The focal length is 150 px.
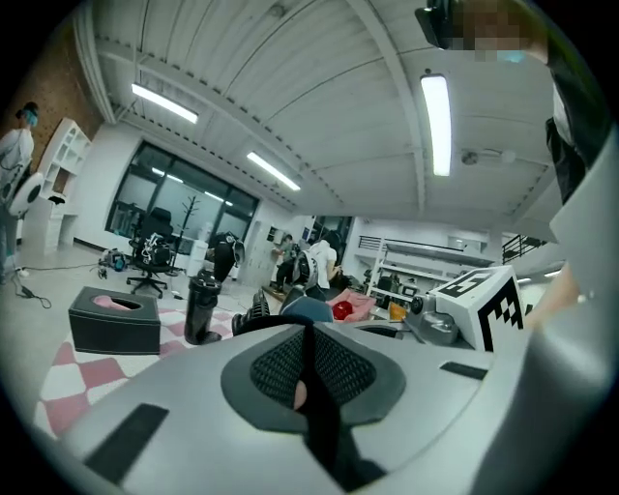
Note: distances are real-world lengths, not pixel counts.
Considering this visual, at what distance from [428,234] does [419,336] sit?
184.21 inches

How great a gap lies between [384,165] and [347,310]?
240.7 centimetres

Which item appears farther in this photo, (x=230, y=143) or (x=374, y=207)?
(x=374, y=207)

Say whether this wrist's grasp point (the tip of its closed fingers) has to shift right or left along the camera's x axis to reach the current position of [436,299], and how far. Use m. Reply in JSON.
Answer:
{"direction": "right", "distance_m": 0.111}

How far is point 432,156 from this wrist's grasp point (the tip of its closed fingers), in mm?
2164

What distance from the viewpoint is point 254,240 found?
3.813 meters

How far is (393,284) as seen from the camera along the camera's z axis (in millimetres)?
2318

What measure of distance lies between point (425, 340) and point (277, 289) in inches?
162.10

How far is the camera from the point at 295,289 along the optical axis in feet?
5.433

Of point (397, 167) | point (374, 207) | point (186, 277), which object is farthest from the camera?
point (374, 207)

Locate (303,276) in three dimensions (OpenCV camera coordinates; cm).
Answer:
(-5.3, 30.8, 170.0)

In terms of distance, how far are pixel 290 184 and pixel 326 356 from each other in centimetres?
312.9

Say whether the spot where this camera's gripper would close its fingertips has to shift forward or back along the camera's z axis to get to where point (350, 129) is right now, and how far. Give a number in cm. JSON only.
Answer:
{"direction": "forward", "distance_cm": 146.3}

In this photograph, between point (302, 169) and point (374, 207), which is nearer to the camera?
point (302, 169)

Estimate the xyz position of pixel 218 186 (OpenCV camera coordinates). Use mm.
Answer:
(-2414, -1723, 3421)

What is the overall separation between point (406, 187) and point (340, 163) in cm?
126.1

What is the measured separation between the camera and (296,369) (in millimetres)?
88

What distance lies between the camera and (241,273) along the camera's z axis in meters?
3.793

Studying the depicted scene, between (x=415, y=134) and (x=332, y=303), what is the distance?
2654 mm

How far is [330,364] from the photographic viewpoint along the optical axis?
0.268ft

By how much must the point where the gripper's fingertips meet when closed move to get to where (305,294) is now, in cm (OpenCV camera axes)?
(-3.6, 43.2, 144.5)

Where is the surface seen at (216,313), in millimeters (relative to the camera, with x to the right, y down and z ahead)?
(-377, 264, 521)

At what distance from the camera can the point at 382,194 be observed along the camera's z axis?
2776 millimetres

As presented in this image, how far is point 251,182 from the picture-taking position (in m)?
3.838

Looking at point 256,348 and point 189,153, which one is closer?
point 256,348

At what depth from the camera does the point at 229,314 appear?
1.850 ft

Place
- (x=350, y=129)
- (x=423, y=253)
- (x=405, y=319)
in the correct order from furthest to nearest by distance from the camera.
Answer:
(x=423, y=253) > (x=350, y=129) > (x=405, y=319)
